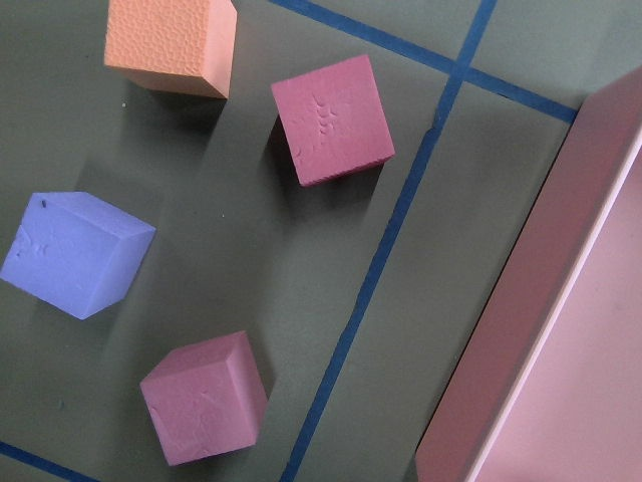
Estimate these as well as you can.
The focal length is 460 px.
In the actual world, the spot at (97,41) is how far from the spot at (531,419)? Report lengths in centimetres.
41.9 centimeters
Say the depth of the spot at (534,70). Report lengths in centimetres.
32.1 centimeters
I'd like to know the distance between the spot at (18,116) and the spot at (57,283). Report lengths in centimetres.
13.9 centimeters
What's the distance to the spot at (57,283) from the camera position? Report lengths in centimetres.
28.7 centimeters
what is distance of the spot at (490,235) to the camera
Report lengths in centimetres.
33.4 centimeters
